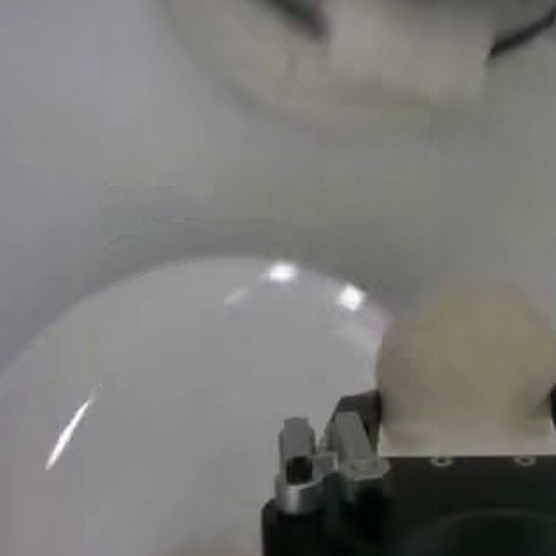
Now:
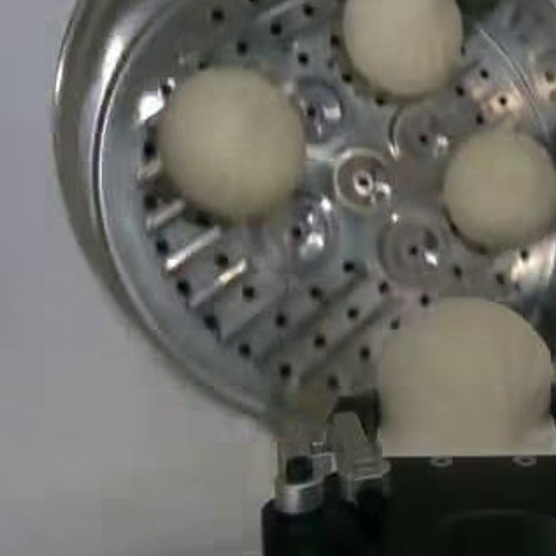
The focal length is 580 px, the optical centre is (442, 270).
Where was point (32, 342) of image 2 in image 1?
[47, 45]
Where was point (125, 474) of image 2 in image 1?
[154, 185]
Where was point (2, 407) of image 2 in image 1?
[22, 106]
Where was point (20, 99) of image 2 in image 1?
out of view
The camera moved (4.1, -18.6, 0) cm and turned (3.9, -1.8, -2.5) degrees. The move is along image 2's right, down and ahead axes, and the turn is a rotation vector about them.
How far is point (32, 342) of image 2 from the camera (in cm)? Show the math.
Match in image 1: (47, 45)
Lens distortion: too large to triangulate
Estimated depth ~ 40.2 cm
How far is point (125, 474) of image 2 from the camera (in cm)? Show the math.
Match in image 1: (154, 185)
Lens distortion: small
Corrected for the turn = (154, 185) rotated by (-3.9, 1.8, 2.5) degrees = (182, 214)
Parallax in y = 214 - 474 = -260 px
Pixels from centre = 214 - 270 = -56 px
Depth = (focal length * move down - pixels from centre * move ahead) / parallax = (580 * (-18.6) - (-56) * 0) / (-260) = (-10788 - 0) / (-260) = -10788 / (-260) = 41.5 cm
